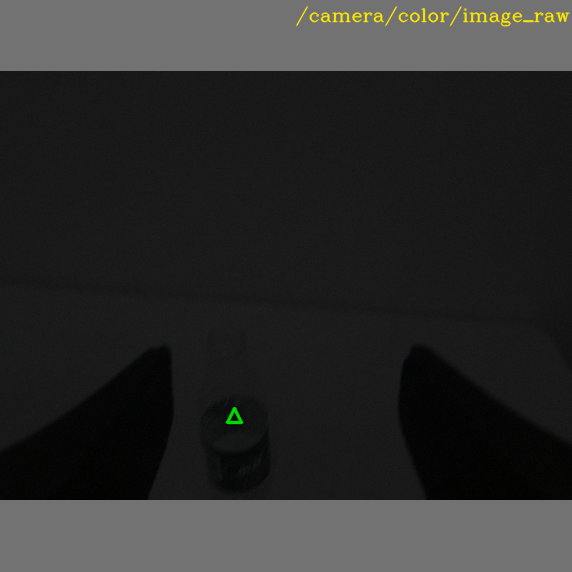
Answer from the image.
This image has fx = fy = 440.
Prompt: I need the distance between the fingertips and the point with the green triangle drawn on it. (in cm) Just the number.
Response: 24.8

